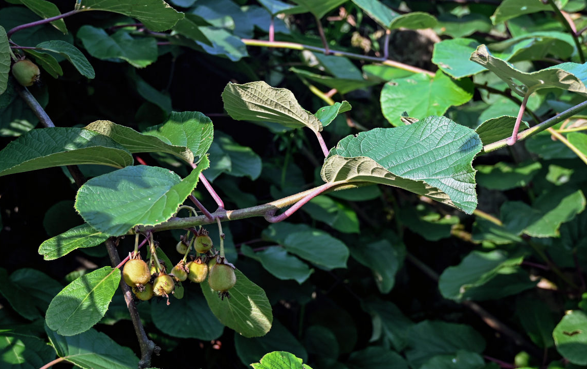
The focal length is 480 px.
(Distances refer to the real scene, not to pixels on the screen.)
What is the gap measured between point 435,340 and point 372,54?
116cm

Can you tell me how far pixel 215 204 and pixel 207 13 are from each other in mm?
527

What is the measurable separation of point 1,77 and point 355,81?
2.74ft

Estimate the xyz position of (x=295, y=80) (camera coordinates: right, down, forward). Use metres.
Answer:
(0.01, -0.35, 1.63)

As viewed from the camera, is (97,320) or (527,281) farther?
(527,281)

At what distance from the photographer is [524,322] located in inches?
61.1

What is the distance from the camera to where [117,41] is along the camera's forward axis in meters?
1.05

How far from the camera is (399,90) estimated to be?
1161 mm

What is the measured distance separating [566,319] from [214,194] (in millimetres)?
1211

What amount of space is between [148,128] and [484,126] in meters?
0.49

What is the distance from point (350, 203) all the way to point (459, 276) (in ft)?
1.42

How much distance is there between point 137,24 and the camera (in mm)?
1123

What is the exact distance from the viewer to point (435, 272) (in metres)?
1.95

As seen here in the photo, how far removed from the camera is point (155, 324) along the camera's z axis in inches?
39.4

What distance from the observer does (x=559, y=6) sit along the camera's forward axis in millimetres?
1367

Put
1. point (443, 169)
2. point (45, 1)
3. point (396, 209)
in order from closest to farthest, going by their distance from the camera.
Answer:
point (443, 169)
point (45, 1)
point (396, 209)

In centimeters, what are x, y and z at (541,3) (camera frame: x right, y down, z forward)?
(64, -47, 123)

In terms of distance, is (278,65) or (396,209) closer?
(278,65)

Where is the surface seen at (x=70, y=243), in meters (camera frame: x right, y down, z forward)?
(-0.28, 0.07, 0.59)

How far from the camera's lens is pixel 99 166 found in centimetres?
94

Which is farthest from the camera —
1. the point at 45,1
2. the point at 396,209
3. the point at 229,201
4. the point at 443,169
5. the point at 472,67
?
the point at 396,209

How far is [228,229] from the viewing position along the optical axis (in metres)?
1.24
